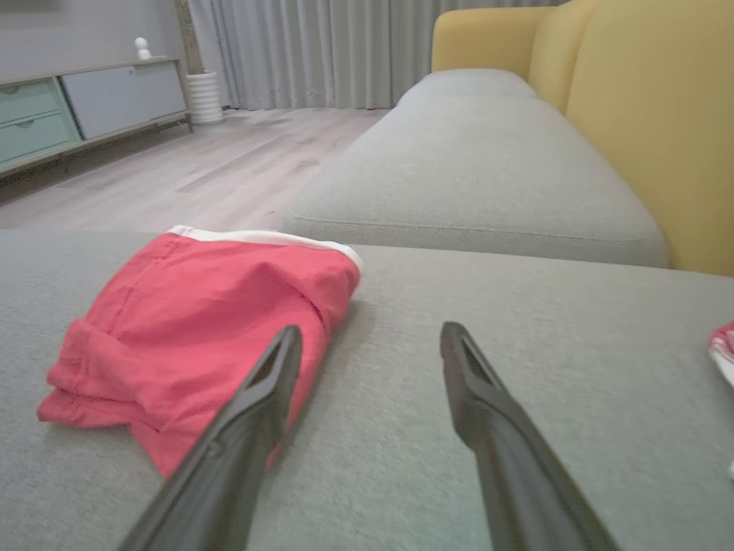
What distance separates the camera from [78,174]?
2.138 metres

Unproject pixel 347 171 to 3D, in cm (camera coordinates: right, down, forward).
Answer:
(-3.4, -17.9, 67.4)

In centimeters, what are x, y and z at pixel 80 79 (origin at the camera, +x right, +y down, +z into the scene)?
(-152.7, -104.7, 203.7)

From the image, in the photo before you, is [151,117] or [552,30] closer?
[552,30]

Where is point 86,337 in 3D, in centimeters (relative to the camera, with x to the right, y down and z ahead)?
(-15.1, 3.3, 19.9)

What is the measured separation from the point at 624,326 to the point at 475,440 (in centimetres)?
23.5

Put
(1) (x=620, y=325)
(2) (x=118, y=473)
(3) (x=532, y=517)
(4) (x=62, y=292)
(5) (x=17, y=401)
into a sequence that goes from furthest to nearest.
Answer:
1. (4) (x=62, y=292)
2. (1) (x=620, y=325)
3. (5) (x=17, y=401)
4. (2) (x=118, y=473)
5. (3) (x=532, y=517)

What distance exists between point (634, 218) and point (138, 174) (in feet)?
7.470

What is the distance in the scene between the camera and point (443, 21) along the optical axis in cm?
246.0

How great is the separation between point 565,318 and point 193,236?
278 mm

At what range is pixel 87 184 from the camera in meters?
1.954

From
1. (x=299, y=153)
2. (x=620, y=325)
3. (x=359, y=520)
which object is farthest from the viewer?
(x=299, y=153)

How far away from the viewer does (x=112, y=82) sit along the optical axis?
2.224 m

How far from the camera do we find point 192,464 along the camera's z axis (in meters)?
0.066

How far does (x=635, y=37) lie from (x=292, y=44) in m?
3.322

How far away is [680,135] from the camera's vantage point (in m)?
0.559

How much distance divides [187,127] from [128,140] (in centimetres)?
52.2

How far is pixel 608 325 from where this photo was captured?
0.260 metres

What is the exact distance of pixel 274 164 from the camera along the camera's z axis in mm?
2081

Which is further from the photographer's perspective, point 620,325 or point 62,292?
point 62,292

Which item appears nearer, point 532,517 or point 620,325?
point 532,517

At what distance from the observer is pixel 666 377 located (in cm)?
21.6

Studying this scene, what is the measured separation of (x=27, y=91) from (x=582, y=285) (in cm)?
249.3
